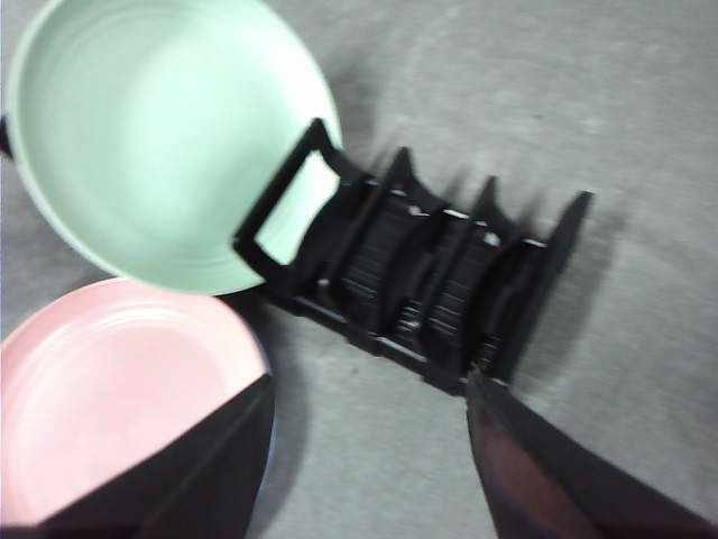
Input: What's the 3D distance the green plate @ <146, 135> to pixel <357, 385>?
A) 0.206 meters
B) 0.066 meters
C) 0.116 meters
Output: A) 0.206 meters
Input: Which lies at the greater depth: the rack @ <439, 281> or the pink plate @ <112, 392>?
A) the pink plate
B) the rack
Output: A) the pink plate
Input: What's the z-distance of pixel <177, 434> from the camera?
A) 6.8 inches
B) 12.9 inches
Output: B) 12.9 inches
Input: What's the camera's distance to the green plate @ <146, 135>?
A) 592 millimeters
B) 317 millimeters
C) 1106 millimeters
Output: B) 317 millimeters
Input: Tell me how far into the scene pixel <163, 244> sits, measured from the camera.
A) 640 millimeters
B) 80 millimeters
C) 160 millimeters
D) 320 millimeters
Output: D) 320 millimeters
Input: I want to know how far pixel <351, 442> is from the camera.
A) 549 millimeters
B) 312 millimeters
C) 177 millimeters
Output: B) 312 millimeters
